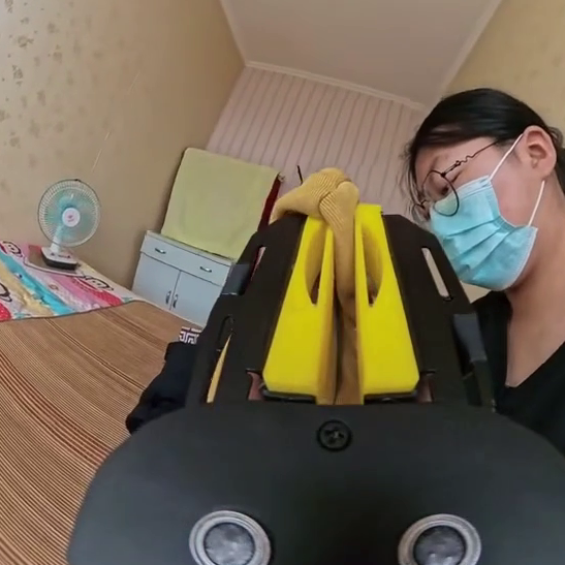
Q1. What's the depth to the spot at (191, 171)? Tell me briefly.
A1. The spot at (191, 171) appears at a camera distance of 2.76 meters.

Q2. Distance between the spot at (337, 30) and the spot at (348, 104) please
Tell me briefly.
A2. Going straight from the spot at (337, 30) to the spot at (348, 104) covers 0.89 meters.

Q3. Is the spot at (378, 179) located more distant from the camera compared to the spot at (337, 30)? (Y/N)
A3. Y

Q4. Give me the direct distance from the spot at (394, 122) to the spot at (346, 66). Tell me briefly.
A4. Measured in 3D, the distance from the spot at (394, 122) to the spot at (346, 66) is 0.84 meters.

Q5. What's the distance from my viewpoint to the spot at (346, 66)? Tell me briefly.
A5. The spot at (346, 66) lies at roughly 2.51 meters from the camera.

